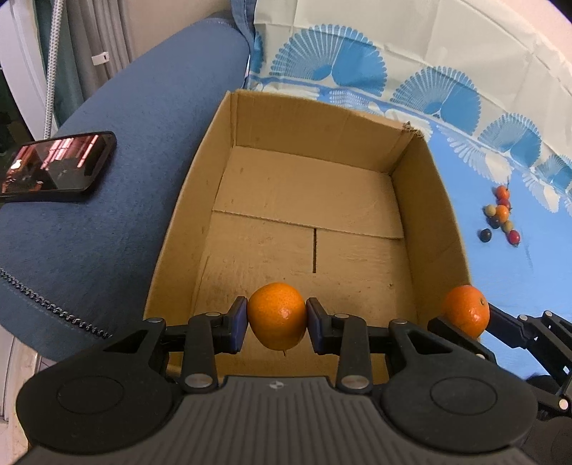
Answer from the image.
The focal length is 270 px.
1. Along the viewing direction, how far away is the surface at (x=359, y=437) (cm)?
4.0 cm
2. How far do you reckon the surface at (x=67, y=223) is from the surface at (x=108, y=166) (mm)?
65 mm
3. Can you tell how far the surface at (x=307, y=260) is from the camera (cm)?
31.4 cm
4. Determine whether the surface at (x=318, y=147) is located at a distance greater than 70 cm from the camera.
no
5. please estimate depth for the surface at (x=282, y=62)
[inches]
19.6 in
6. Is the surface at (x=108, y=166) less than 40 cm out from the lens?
yes
